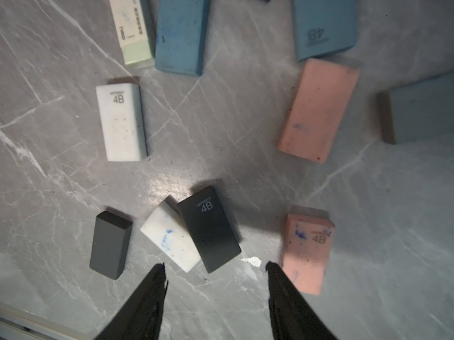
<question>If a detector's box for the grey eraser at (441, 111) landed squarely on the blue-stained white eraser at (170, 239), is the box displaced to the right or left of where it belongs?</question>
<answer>Left.</answer>
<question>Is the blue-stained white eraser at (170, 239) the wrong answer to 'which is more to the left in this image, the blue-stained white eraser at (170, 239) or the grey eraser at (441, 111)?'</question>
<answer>No.</answer>
